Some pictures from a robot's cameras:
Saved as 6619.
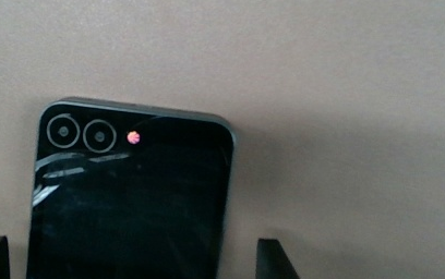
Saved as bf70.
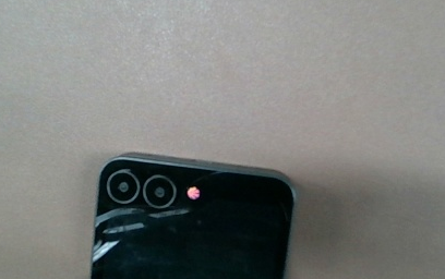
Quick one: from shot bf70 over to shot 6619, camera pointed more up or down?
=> down
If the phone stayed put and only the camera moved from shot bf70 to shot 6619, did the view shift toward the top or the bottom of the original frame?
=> the bottom
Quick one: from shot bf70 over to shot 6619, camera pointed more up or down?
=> down
